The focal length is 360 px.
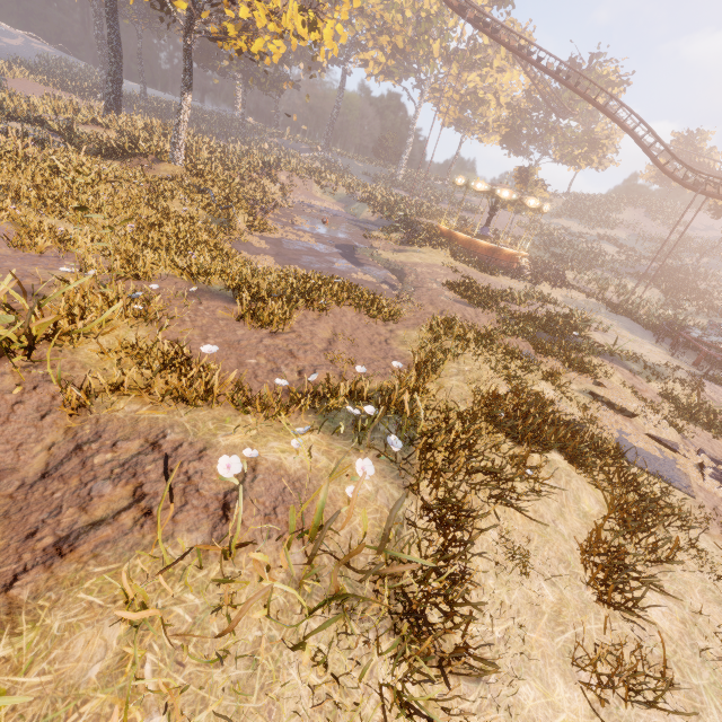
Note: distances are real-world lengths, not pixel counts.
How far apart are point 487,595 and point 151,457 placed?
13.3ft

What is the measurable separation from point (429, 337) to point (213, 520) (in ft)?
22.2

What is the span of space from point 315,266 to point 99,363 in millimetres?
10948

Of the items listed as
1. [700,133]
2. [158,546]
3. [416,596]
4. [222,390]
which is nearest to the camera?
[158,546]

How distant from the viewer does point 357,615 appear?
3.21 meters

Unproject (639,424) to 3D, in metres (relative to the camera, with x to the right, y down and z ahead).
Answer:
(7.28, 1.67, 9.45)

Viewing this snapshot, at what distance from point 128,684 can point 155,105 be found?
229 ft

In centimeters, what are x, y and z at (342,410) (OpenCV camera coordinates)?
(-29, 77, 568)

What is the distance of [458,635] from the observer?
11.8ft

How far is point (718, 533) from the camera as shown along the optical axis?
6449 millimetres

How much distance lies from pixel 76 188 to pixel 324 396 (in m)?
14.6

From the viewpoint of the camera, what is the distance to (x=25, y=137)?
17391mm

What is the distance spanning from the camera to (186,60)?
17547mm

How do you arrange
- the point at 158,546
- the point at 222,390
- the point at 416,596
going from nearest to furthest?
the point at 158,546, the point at 416,596, the point at 222,390

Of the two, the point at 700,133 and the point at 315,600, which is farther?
the point at 700,133

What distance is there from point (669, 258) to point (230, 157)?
53564 millimetres

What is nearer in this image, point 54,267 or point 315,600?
point 315,600

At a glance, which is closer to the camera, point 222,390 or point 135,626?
point 135,626

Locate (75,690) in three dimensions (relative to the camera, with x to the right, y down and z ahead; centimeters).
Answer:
(-196, 226, 247)

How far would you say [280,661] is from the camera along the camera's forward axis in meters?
2.78

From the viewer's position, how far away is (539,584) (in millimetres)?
4539

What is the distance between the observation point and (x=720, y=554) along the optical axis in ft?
19.6

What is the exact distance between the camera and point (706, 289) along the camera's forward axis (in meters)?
37.9
